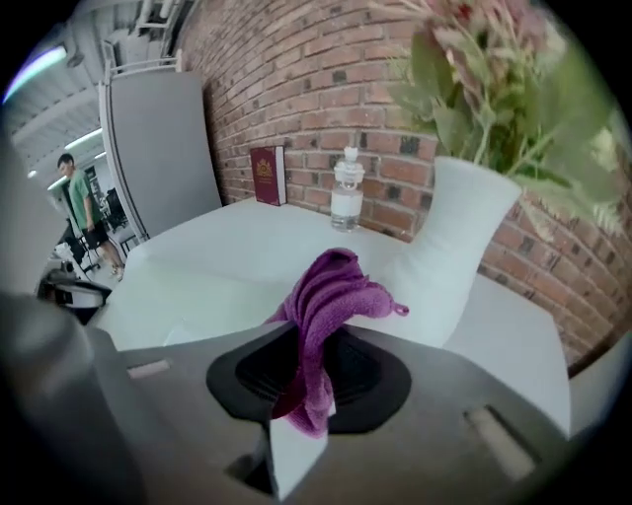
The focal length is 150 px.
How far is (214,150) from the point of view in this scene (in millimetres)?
774

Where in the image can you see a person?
[74, 198]

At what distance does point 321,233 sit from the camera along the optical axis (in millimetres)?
398

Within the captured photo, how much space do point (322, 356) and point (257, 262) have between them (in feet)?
0.821

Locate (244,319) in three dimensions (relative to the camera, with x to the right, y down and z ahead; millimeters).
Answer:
(-100, 105, 198)

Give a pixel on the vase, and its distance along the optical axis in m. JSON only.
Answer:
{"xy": [448, 248], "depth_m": 0.079}

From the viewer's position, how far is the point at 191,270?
0.276 metres

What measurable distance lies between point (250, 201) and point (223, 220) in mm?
194

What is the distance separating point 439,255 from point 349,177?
0.280m

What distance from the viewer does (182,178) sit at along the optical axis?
24.71 inches

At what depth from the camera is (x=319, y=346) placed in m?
0.082

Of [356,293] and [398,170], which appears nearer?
[356,293]

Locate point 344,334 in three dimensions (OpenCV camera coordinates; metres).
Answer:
(0.019, 0.050, 0.078)

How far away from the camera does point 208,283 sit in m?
0.249

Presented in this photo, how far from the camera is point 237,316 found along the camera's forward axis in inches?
7.91

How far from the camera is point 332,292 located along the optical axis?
0.296 ft

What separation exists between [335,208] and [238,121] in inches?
25.77

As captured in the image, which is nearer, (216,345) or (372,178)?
(216,345)

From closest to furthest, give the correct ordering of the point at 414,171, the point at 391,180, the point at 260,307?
the point at 260,307
the point at 414,171
the point at 391,180

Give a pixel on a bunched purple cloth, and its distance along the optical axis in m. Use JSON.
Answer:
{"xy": [330, 290], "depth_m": 0.091}
